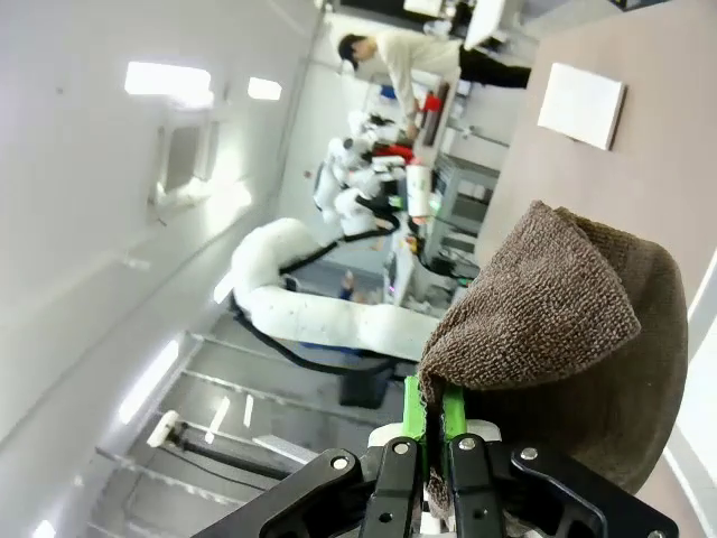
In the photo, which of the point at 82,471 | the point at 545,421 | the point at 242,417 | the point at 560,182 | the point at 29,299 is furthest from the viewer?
the point at 242,417

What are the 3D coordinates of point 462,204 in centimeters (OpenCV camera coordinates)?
(65.1, -45.9, 235.7)

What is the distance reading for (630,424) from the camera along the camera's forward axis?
0.421 ft

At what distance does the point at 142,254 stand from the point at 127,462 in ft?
5.093

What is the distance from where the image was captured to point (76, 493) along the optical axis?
6.811 ft

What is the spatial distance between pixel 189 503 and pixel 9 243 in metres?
2.103

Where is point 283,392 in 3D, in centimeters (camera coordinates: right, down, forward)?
(-64.9, 104.7, 371.8)

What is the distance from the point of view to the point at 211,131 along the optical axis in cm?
325.7

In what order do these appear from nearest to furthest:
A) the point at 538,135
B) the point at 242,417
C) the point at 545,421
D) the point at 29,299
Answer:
the point at 545,421 → the point at 538,135 → the point at 29,299 → the point at 242,417

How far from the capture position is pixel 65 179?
166.2 centimetres

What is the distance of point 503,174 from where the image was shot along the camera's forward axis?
928 mm

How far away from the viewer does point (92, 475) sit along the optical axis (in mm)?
2275

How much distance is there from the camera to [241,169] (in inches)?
166.07

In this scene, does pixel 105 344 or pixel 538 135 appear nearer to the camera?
pixel 538 135

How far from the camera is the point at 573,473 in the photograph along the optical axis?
0.256ft

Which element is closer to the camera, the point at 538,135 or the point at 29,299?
the point at 538,135

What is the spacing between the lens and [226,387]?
362.4 centimetres

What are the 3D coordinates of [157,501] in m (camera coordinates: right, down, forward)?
(-1.401, 1.576, 2.407)

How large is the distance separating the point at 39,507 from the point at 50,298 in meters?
1.327

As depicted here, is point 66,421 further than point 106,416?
No

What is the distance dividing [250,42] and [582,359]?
13.599 ft

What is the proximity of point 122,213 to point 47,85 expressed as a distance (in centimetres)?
108.4

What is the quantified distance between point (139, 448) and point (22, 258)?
6.274ft
